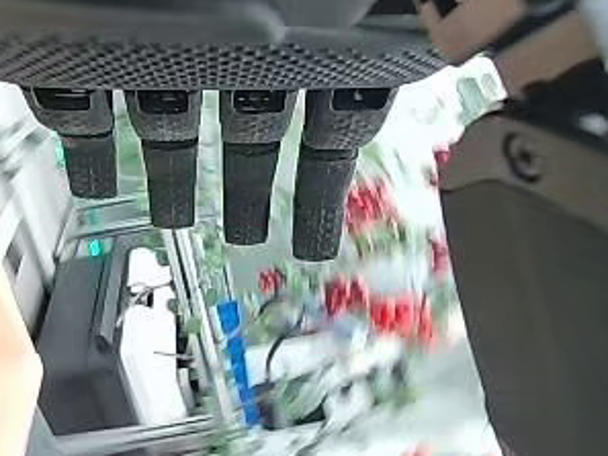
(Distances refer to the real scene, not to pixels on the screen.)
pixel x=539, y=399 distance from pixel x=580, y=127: 0.042 metres
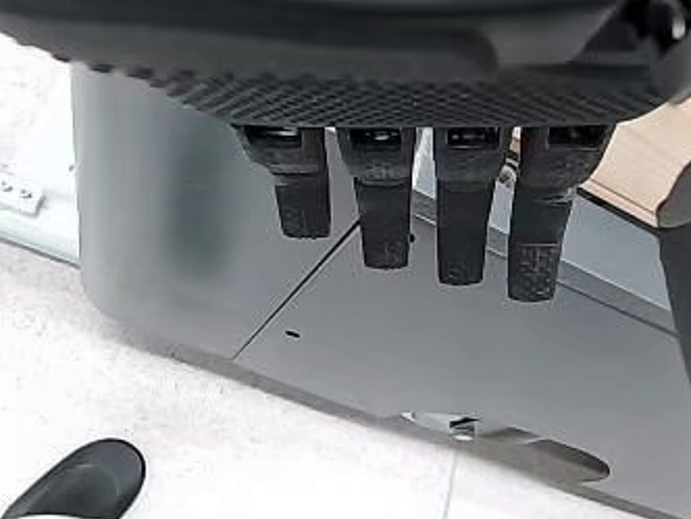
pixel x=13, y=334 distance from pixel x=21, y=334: 0.006 metres
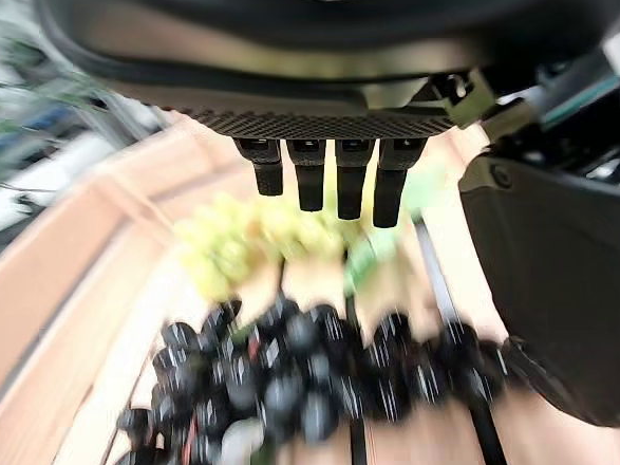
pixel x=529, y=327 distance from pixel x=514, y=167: 0.046 metres
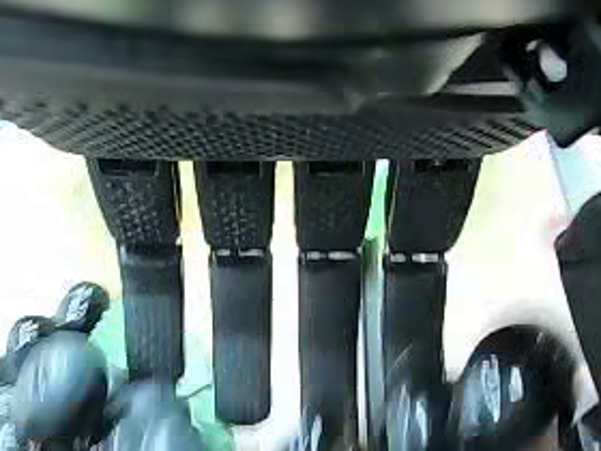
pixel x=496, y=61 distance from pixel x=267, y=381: 0.083 metres
